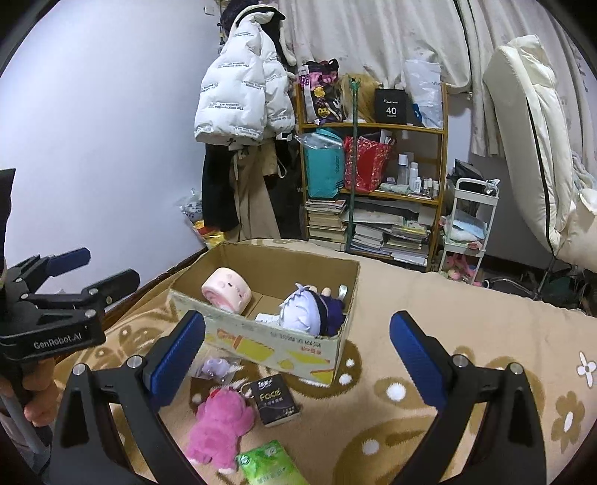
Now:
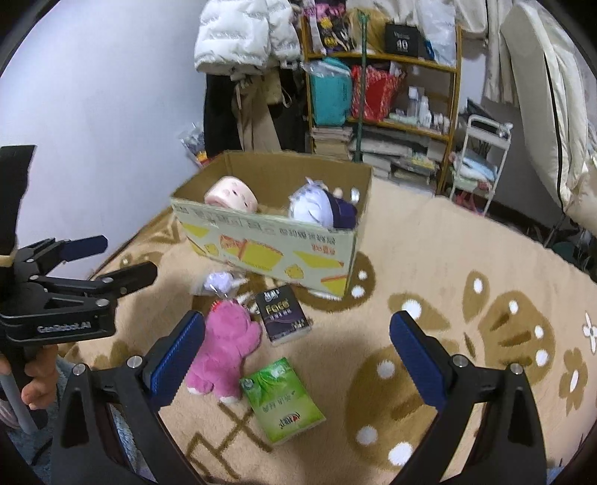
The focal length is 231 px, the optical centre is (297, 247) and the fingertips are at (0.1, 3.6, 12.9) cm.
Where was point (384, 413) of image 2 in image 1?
[369, 483]
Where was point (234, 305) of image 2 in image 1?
[231, 392]
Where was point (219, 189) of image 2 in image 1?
[215, 280]
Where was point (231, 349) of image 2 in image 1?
[228, 431]
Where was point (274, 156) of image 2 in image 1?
[267, 249]
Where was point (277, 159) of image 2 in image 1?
[270, 252]
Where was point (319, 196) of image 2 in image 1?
[307, 300]
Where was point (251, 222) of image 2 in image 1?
[245, 324]
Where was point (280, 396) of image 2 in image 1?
[273, 471]
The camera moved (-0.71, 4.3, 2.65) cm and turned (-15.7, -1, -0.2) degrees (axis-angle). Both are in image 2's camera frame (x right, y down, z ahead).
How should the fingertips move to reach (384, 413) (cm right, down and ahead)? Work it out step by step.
In image 1: (369, 483)
Lens distortion: too large to triangulate
Depth ≈ 17.5 cm
Right of the camera ≈ 8.7 cm
Down from the camera ≈ 16.7 cm
Offset = (right, down, depth) - fingertips = (8.7, 16.7, 17.5) - (0.1, 3.6, 12.9) = (8.6, 13.1, 4.6) cm
Between the fingers? no
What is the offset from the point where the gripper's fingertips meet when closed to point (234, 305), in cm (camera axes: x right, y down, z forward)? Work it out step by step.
In image 1: (231, 392)
Lens distortion: too large to triangulate
Depth ≈ 24.1 cm
Right of the camera ≈ -6.9 cm
Down from the camera ≈ 6.4 cm
Offset = (right, down, depth) - fingertips = (-6.9, 6.4, 24.1) - (0.1, 3.6, 12.9) = (-7.0, 2.8, 11.2) cm
Between the fingers? no
